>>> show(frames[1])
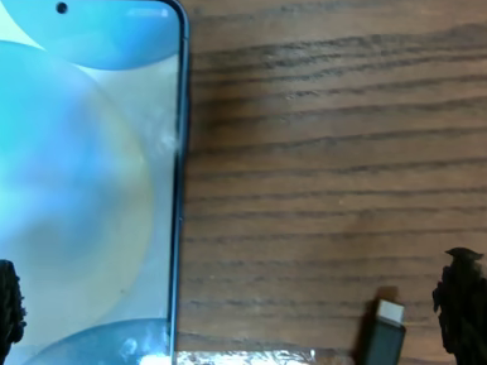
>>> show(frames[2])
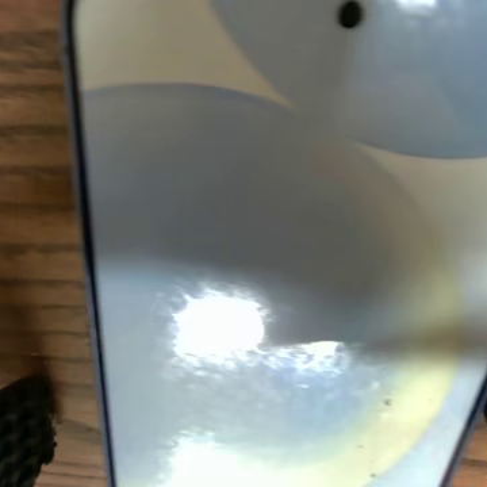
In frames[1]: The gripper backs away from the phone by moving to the right.
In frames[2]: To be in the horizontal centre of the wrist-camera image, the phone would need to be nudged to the left.
